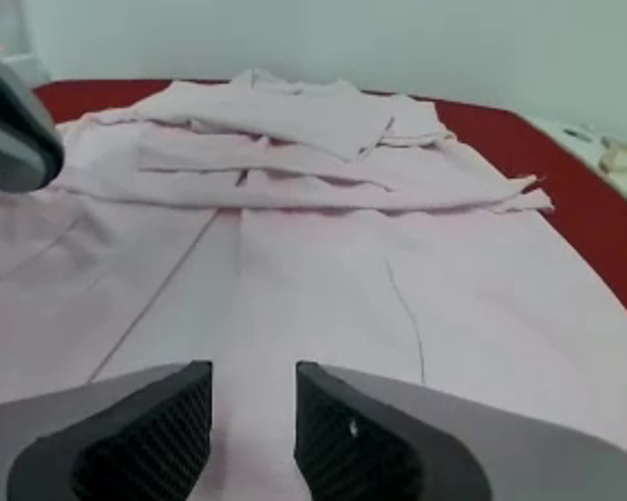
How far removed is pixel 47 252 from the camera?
0.580 ft

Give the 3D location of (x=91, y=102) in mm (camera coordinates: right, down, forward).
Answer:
(-408, -272, 492)

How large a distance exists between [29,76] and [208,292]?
3.096 ft

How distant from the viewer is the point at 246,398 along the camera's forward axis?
13.4cm

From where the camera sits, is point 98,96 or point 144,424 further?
point 98,96

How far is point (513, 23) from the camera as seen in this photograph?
56.2 centimetres

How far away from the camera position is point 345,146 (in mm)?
353

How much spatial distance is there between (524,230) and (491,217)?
2.8 centimetres

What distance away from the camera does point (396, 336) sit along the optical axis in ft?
0.552

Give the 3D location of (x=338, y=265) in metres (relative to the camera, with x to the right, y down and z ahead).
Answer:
(0.016, 0.010, 0.207)

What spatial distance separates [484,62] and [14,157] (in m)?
0.794

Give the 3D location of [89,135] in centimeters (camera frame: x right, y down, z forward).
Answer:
(-27.5, -13.9, 33.6)

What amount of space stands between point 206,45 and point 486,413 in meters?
0.797

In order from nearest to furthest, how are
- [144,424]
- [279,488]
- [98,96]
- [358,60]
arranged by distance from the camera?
[144,424] < [279,488] < [98,96] < [358,60]

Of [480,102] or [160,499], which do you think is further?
[480,102]

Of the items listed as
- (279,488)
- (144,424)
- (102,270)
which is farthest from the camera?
(102,270)

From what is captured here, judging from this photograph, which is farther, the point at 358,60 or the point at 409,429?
the point at 358,60

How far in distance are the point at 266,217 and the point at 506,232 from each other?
0.184 m

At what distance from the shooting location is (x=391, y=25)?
0.592m

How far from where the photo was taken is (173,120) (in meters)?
0.383

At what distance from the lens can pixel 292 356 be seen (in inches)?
6.06

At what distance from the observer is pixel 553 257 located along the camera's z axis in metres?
0.224

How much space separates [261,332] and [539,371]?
0.139 meters
